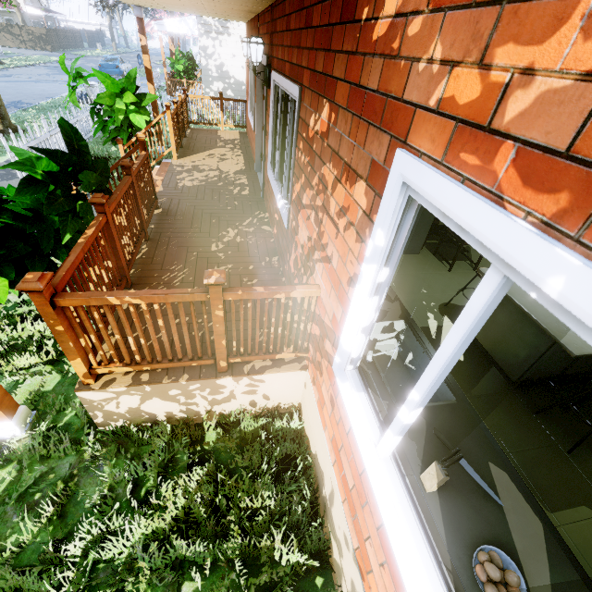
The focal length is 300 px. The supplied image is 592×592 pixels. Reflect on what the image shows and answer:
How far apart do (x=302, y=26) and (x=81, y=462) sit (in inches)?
172

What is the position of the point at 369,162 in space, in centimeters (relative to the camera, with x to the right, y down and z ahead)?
(36, -65, 145)

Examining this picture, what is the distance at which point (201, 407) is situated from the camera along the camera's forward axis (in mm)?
2963

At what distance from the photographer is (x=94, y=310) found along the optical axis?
2086 mm

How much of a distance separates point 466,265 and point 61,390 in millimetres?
5709

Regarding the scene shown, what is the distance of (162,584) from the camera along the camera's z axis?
204 cm

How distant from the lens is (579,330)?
1.97 feet

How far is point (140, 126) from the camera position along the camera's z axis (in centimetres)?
668

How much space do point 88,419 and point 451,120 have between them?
150 inches

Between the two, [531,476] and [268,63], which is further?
[268,63]

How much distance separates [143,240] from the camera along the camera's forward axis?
4289 mm

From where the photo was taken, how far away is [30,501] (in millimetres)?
2482

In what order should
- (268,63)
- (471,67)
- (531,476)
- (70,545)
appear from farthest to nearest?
(268,63), (531,476), (70,545), (471,67)

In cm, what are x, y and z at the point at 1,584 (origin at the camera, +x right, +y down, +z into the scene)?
(-204, 199, 205)

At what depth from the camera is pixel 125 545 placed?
232cm

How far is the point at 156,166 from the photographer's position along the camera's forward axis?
723 cm

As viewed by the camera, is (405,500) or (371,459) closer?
(405,500)

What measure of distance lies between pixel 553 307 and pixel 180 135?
29.9 feet

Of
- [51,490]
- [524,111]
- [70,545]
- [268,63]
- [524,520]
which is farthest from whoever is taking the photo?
[268,63]

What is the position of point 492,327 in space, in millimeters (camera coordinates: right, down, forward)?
(2039, 331, 3070)

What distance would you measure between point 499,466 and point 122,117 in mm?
8520

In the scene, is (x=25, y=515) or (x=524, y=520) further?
(x=25, y=515)

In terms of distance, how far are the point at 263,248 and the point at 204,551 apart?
3487mm
